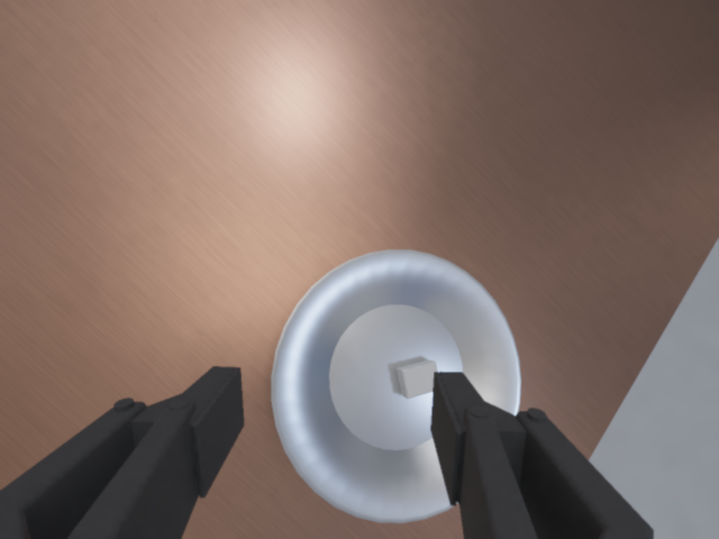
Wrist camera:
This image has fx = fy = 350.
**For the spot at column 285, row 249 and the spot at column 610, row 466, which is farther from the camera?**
Farther: the spot at column 610, row 466

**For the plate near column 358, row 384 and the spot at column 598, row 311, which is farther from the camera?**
Farther: the spot at column 598, row 311

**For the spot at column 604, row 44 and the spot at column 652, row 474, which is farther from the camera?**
Farther: the spot at column 652, row 474

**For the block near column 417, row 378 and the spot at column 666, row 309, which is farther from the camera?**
Farther: the spot at column 666, row 309

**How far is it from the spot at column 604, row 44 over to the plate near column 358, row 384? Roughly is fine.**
~43 cm

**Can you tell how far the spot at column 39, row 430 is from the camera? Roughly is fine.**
21 cm or so.

